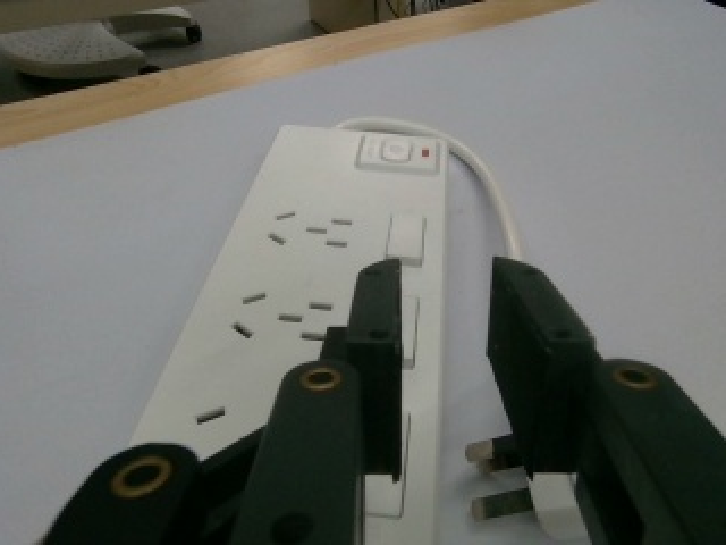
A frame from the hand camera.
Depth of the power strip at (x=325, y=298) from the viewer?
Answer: about 174 mm
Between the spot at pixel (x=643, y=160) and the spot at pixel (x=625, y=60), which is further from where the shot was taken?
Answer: the spot at pixel (x=625, y=60)
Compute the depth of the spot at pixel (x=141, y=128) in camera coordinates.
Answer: about 295 mm
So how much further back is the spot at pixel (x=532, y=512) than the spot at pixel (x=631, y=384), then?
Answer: about 81 mm
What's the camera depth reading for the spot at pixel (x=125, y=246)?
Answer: about 230 mm
